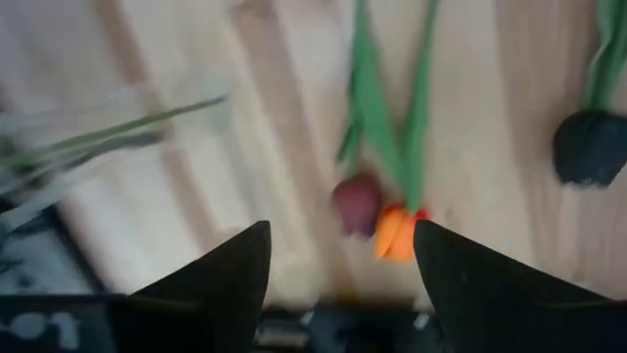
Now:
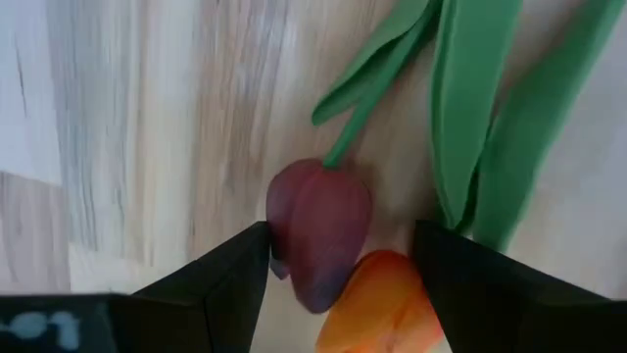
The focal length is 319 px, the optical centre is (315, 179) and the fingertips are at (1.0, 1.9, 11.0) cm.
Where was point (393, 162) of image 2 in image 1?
[378, 163]
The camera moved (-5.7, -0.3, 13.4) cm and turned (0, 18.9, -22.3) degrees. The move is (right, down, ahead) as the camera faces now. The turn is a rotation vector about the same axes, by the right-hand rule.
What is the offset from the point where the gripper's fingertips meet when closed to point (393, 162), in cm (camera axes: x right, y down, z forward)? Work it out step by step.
Same point in image 1: (378, 163)
Lens distortion: small
With the camera's turn undone = (378, 163) rotated by (0, -18.9, 22.3) degrees = (276, 168)
Disparity in x = 276 - 393 = -117 px
Pixels from centre = 276 - 315 = -39 px
Depth = (focal length * move right - pixels from centre * move ahead) / disparity = (319 * (-5.7) - (-39) * 13.4) / (-117) = (-1818.3 - (-522.6)) / (-117) = -1295.7 / (-117) = 11.1 cm
Right of the camera = (x - centre x) * depth / focal length = (393 - 315) * 11.1 / 319 = 2.7 cm
Down from the camera = (y - centre y) * depth / focal length = (162 - 179) * 11.1 / 319 = -0.6 cm
Offset = (right, down, depth) - fingertips = (2.7, -0.6, 11.1) - (1.0, 1.9, 11.0) = (1.7, -2.5, 0.1) cm
If I closed now, would that point be between the fingertips? no
